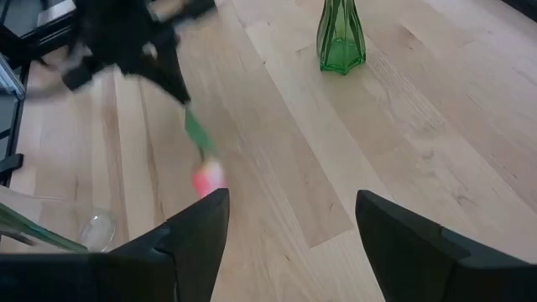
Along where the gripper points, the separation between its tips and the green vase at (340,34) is 26 centimetres.
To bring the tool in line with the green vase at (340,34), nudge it right.
